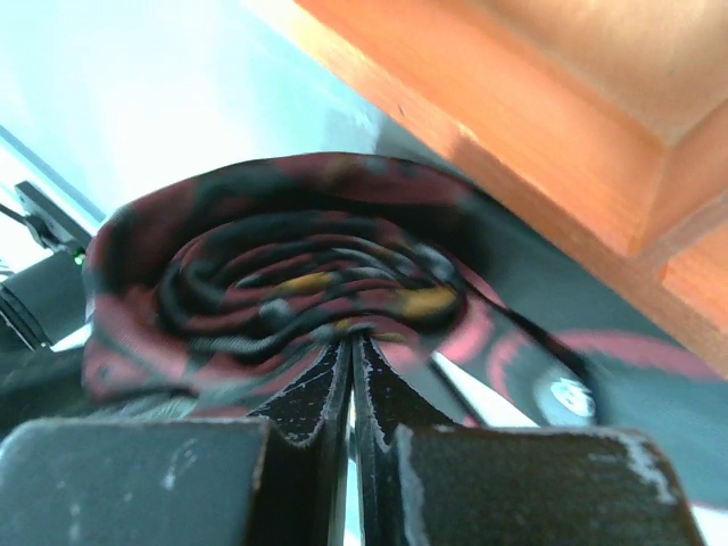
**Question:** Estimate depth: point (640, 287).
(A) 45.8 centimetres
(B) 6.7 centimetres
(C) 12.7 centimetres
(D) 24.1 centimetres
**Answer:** B

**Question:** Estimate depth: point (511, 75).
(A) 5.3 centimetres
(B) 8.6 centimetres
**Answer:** B

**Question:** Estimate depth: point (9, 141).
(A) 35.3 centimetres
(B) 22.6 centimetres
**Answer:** A

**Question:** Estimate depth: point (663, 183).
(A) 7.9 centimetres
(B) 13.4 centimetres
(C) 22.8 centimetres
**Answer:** A

